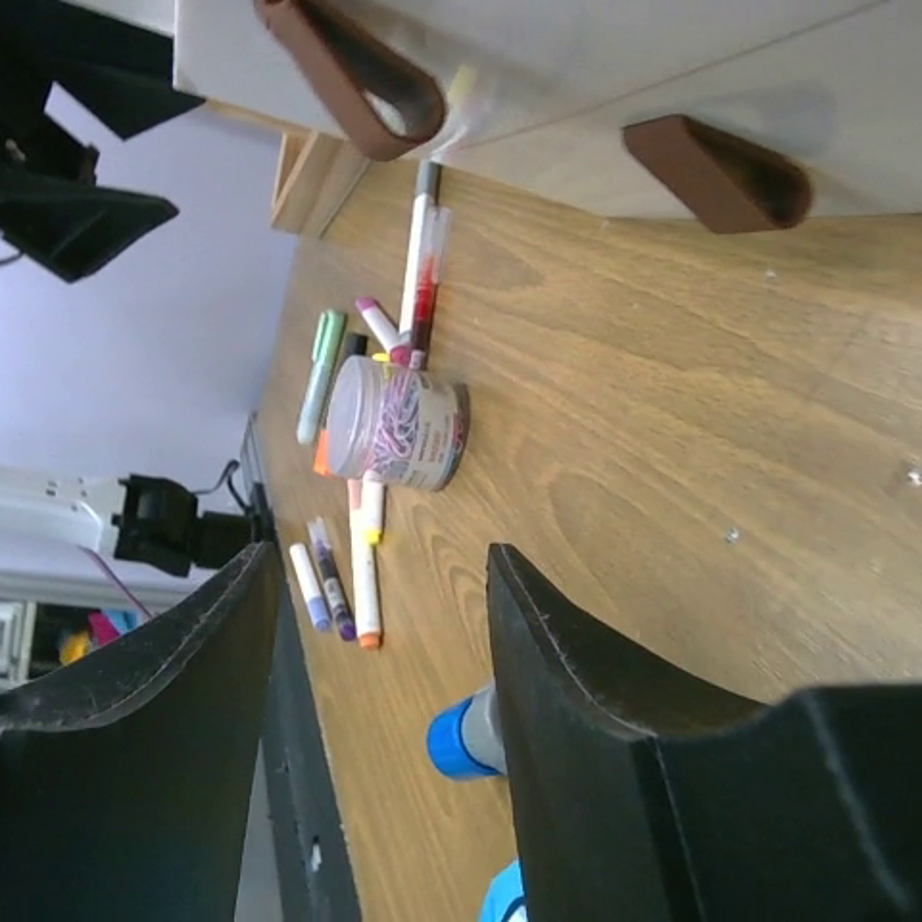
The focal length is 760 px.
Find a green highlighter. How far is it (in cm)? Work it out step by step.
Position in the image: (331, 327)
Opposite edges: (302, 442), (335, 311)
Span in pixels = sqrt((335 - 302)**2 + (442 - 311)**2) = 135 px
Real span ~ 11.6 cm
Depth = focal length * real span / span in pixels = 760 * 11.6 / 135 = 65.3 cm
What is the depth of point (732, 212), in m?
0.155
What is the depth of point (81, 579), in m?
0.985
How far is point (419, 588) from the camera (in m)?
0.381
